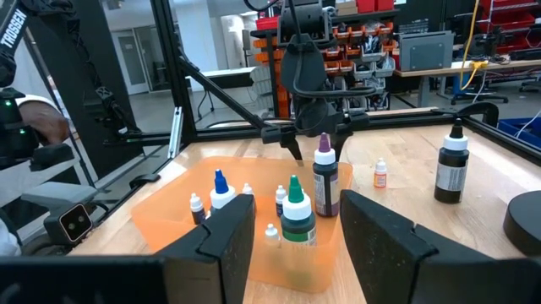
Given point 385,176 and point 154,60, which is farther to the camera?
point 154,60

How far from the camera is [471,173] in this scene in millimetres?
459

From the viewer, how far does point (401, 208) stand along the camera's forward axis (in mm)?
394

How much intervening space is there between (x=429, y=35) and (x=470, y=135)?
1518mm

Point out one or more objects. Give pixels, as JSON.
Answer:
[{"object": "tray", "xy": [169, 221]}]

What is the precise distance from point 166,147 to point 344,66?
157.1cm

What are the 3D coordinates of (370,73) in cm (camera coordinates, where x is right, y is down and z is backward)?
(71.5, -56.8, -195.9)

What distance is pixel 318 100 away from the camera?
14.91 inches

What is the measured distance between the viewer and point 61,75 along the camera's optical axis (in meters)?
2.12

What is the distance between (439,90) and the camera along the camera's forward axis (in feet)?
9.08

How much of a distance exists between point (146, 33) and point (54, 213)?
406.4cm

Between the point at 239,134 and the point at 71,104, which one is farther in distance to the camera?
the point at 71,104

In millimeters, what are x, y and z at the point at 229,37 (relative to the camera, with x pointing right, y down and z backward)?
(-585, -1637, -3874)

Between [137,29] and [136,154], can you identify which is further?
[137,29]

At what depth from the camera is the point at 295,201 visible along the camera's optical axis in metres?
0.27

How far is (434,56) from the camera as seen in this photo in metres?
1.84

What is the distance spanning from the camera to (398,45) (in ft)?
6.27

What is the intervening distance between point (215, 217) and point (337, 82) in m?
2.04
